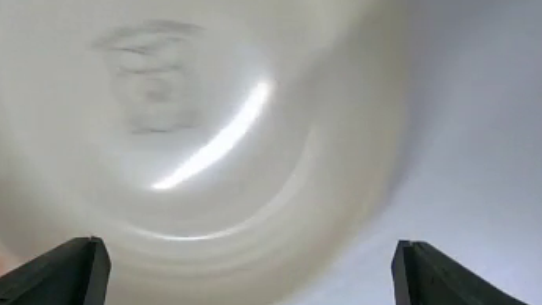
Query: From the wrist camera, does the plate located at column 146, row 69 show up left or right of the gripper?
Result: Left
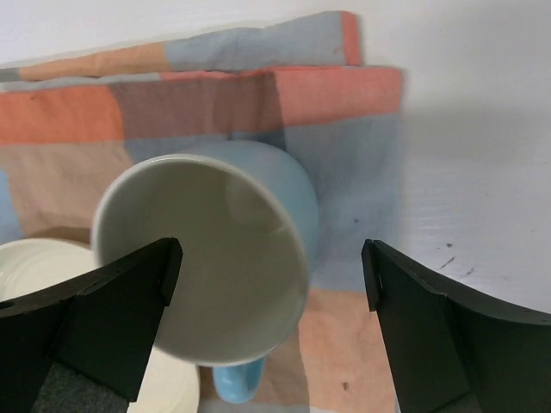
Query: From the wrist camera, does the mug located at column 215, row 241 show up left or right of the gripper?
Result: Left
